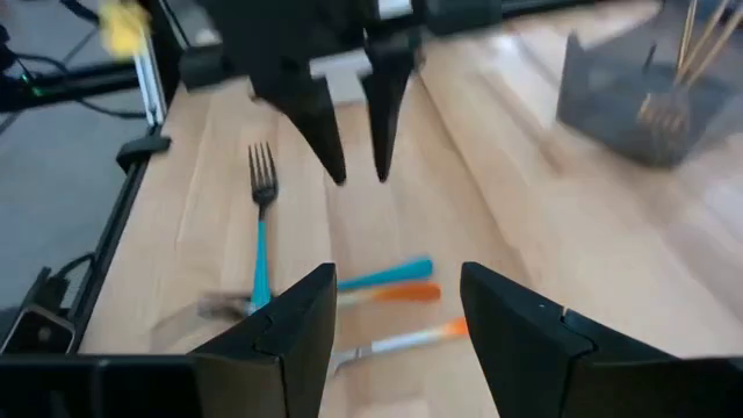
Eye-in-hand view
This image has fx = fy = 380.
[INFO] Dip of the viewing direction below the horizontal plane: 47°
